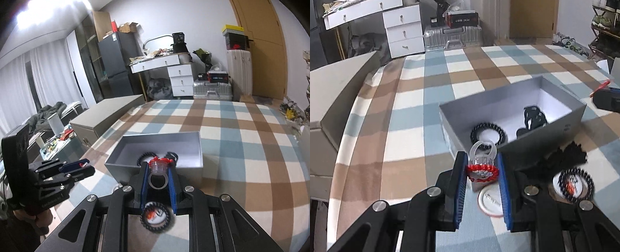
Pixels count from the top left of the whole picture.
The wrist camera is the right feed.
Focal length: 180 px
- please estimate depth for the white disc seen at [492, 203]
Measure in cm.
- Its depth is about 18.6 centimeters.
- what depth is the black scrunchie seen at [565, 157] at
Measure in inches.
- It's about 8.1 inches away.
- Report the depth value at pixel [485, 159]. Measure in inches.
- Its depth is about 4.6 inches.
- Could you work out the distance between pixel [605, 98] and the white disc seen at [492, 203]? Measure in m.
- I get 0.157 meters.
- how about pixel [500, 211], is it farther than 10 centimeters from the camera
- yes
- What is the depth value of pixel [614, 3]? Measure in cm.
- 77.4 centimeters, roughly.
